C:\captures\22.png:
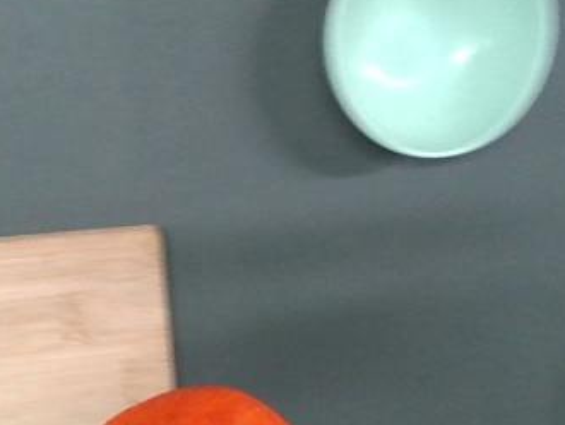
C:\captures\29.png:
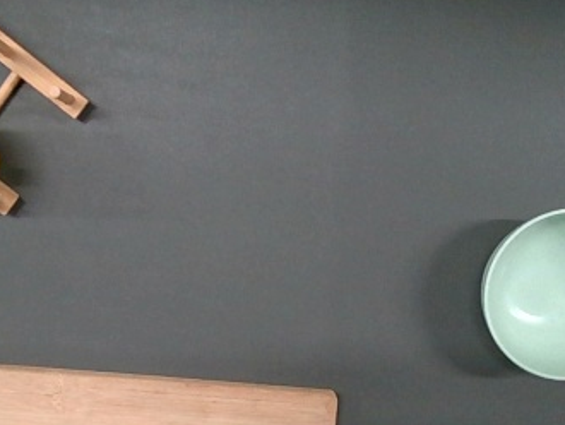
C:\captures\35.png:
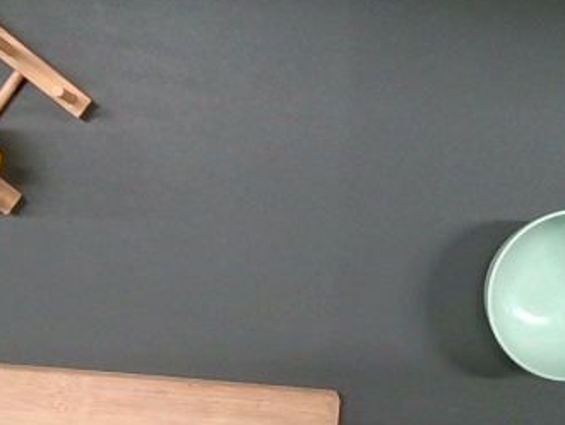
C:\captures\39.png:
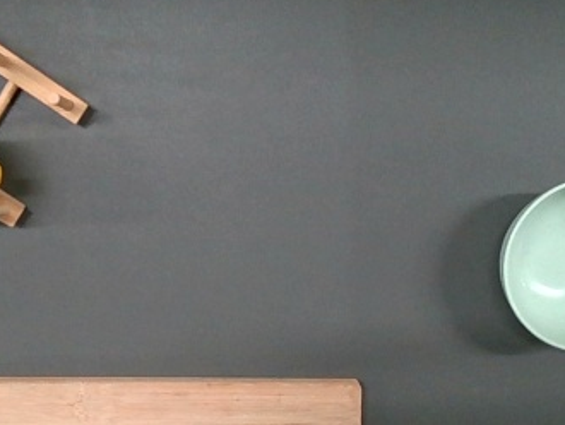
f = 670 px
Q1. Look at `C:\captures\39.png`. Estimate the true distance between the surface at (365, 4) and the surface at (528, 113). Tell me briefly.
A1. They're about 16.1 centimeters apart.

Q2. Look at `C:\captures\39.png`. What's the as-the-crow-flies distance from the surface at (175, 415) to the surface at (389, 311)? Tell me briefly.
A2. The distance is about 20.4 centimeters.

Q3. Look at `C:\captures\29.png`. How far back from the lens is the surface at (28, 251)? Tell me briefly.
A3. That's 55.8 centimeters.

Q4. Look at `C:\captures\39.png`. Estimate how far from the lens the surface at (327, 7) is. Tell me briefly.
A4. The depth is 55.6 centimeters.

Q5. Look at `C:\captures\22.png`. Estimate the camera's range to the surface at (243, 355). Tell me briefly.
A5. That's 45.6 centimeters.

